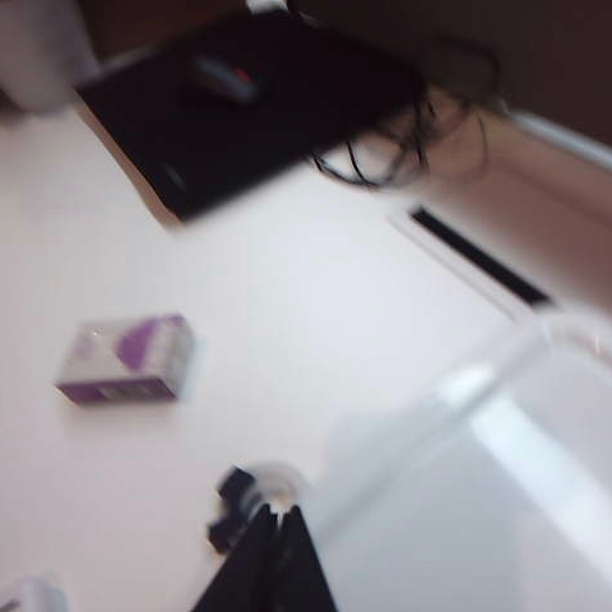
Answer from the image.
How far is the purple-and-white box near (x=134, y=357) in front of your fingers, counting only the direction they point in cm? Return JSON.
Answer:
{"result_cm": 23.4}
Should you shift left or right to be lined up with the purple-and-white box? Return JSON.
Answer:
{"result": "left"}
